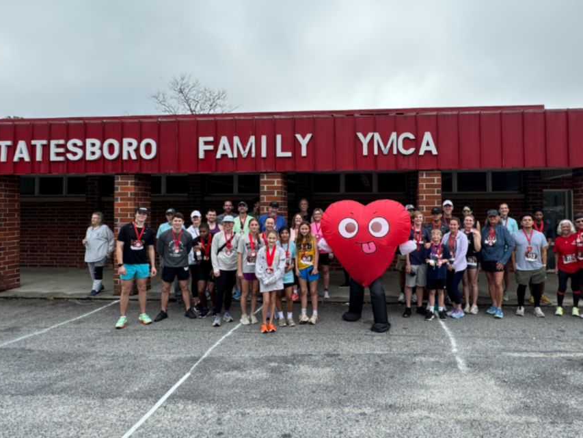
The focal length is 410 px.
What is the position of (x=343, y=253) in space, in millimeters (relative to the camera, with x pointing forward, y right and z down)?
(5820, 738, 489)

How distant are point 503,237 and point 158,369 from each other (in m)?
5.31

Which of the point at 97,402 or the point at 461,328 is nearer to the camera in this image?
the point at 97,402

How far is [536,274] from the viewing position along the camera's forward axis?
6.49 meters

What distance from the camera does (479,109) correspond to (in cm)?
1033

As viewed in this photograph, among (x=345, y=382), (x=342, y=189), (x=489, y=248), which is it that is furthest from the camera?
(x=342, y=189)

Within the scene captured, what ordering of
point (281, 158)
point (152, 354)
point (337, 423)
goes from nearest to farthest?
1. point (337, 423)
2. point (152, 354)
3. point (281, 158)

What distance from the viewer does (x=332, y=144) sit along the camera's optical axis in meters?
7.92

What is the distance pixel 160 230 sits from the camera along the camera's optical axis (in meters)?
7.26

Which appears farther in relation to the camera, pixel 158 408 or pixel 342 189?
pixel 342 189

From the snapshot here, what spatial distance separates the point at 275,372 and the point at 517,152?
6.01 m

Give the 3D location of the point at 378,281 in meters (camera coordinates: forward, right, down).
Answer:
(6.02, 1.29, 0.92)

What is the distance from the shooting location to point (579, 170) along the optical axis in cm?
769

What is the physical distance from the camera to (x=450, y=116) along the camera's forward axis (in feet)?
25.1

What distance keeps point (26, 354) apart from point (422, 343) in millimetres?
4906

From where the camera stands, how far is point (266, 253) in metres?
5.85

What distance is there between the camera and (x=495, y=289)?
253 inches

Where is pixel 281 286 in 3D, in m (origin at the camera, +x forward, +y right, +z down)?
(5.89, -0.14, 0.96)

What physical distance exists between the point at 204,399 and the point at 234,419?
0.49 meters

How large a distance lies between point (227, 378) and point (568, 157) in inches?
277

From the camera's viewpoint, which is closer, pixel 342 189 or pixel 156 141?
pixel 156 141

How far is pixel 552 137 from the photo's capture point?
736 cm

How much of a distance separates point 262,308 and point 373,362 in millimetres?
1909
